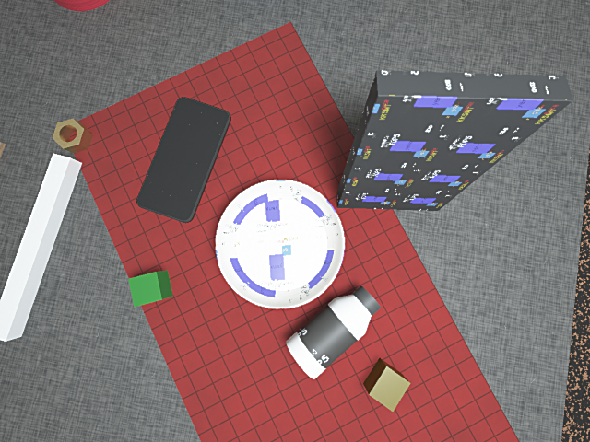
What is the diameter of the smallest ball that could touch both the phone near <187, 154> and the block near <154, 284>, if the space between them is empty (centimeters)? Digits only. 6
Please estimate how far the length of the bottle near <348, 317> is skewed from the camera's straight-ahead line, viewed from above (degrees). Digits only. 50
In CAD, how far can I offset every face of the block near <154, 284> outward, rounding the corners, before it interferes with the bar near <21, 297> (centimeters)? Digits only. 11
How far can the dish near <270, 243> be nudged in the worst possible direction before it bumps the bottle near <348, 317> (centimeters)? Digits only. 2
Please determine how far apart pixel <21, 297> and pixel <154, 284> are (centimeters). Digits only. 15
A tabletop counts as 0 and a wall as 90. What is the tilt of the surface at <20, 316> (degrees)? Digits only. 90
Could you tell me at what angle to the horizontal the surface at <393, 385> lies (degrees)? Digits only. 0
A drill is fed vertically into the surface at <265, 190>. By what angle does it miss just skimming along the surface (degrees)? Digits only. 17
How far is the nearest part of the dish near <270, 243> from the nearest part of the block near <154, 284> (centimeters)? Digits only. 7
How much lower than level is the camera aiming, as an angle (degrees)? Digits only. 84
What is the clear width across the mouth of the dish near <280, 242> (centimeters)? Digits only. 13
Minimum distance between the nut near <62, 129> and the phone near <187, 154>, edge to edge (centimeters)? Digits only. 8
